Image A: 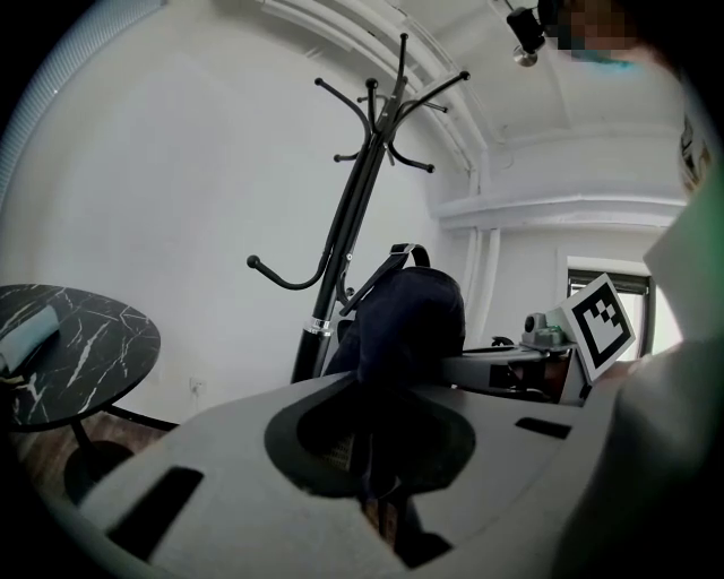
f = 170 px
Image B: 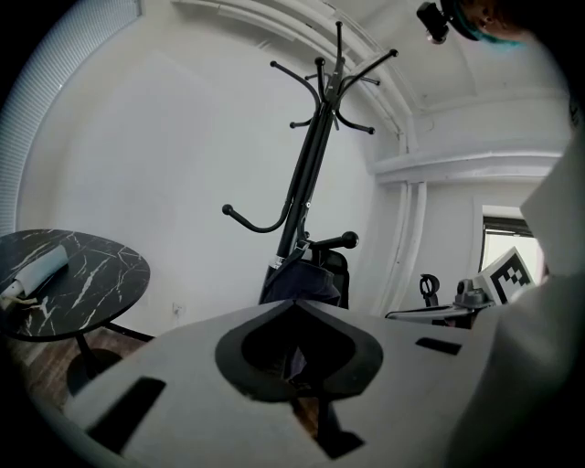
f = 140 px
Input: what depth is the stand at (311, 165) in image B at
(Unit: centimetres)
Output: 25.7 centimetres.
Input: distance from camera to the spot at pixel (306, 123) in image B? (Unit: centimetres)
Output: 32.6 centimetres.
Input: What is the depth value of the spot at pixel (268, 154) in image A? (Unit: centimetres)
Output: 66.2 centimetres.
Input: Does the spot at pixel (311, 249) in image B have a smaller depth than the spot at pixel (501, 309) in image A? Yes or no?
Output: Yes.
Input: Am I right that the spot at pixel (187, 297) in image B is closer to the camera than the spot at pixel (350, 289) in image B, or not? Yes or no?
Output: Yes.
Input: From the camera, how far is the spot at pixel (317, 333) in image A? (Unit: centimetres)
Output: 26.5 centimetres.
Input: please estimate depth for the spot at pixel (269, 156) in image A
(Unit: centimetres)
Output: 66.7 centimetres.
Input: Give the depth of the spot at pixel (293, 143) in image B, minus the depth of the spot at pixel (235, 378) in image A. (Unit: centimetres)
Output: 22.0 centimetres.
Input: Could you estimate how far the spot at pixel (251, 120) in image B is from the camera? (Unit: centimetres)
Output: 74.6 centimetres.
